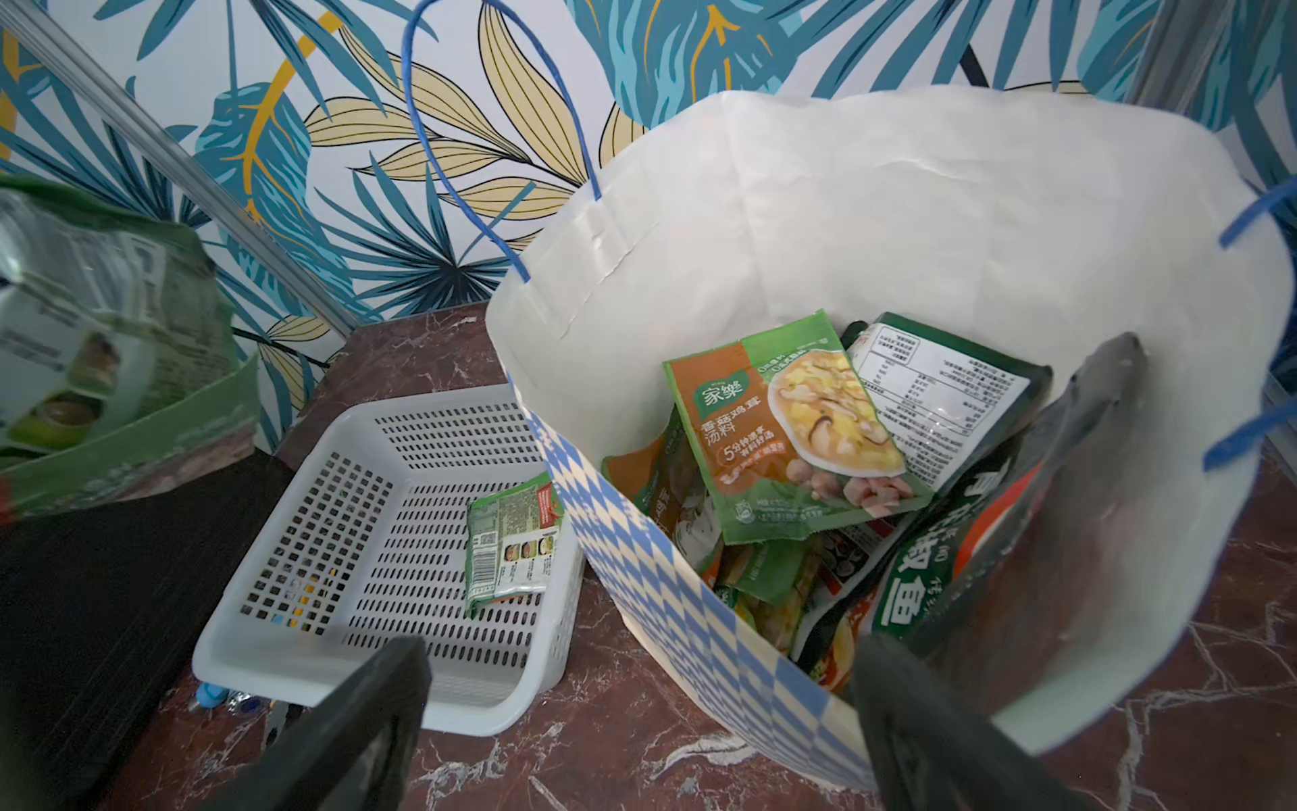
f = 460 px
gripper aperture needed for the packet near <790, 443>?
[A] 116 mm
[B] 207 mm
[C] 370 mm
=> A
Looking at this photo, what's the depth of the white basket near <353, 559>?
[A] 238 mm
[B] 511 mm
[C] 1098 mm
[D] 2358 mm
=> B
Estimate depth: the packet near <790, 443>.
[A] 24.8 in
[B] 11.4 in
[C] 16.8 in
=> B
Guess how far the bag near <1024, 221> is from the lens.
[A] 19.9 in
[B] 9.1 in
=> B
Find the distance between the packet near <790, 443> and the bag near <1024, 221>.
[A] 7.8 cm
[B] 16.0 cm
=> B
